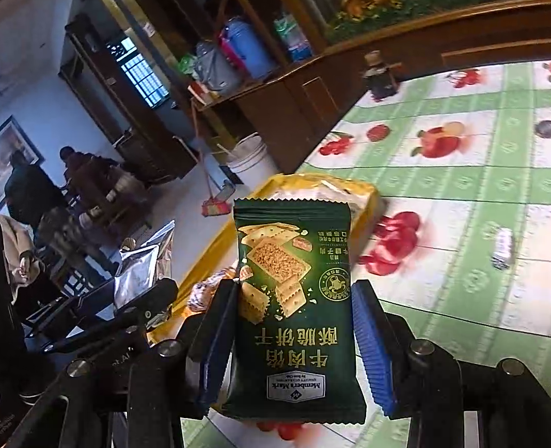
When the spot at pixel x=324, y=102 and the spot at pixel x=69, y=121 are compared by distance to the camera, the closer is the spot at pixel x=324, y=102.
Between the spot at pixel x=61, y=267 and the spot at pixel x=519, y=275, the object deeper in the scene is the spot at pixel x=61, y=267.
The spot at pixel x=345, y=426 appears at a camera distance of 21.2 cm.
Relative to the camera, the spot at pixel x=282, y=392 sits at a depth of 10.0 cm.
